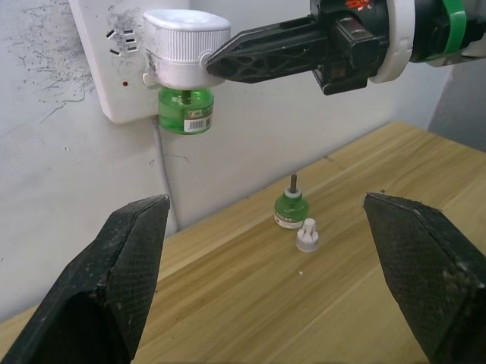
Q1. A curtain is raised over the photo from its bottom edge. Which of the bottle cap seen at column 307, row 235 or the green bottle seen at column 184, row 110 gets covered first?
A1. The bottle cap

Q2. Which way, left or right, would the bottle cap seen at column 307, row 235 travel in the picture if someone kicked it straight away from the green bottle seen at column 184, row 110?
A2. Right

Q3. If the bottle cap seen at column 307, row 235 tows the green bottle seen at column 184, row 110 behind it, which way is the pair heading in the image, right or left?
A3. Right

